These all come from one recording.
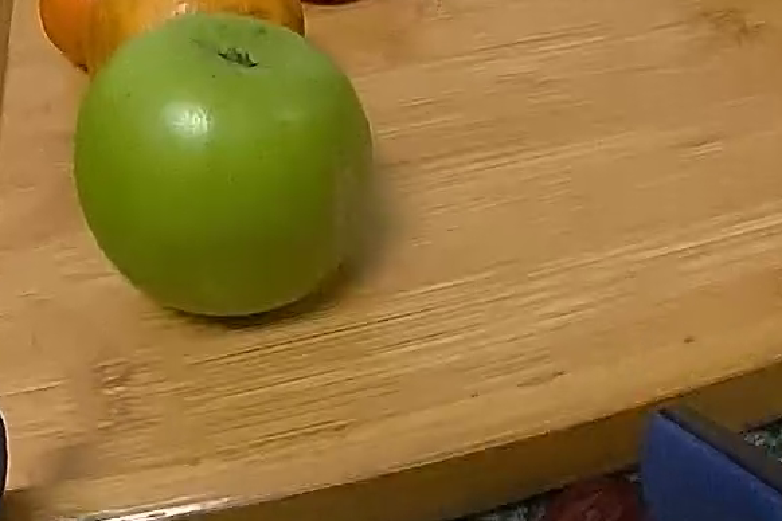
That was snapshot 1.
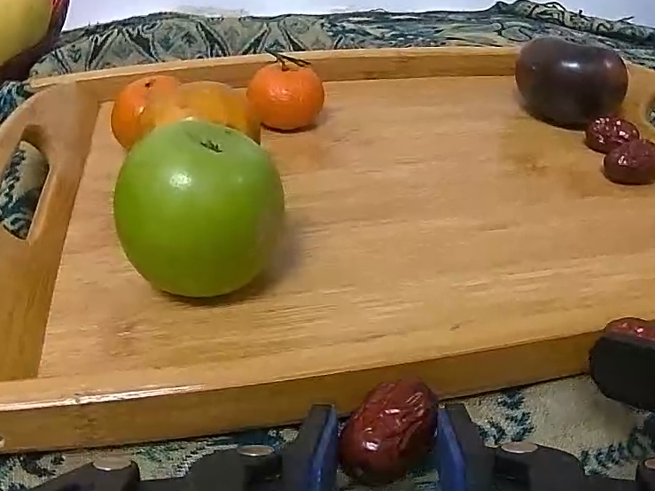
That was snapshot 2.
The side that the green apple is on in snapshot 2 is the left.
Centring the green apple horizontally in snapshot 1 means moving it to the right.
